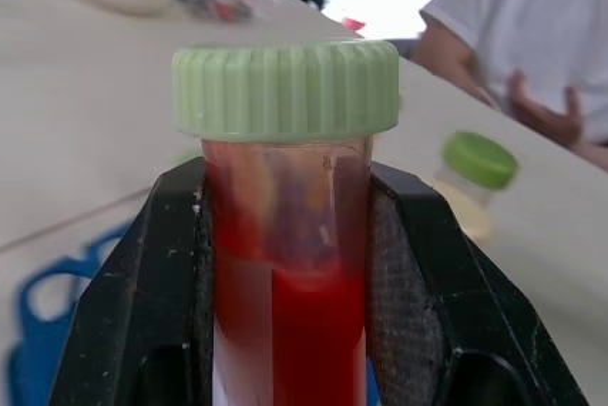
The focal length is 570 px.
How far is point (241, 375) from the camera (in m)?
0.087
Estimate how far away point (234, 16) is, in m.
0.682
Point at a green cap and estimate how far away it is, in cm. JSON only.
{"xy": [328, 90], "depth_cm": 7.4}
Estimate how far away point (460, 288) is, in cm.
6.3
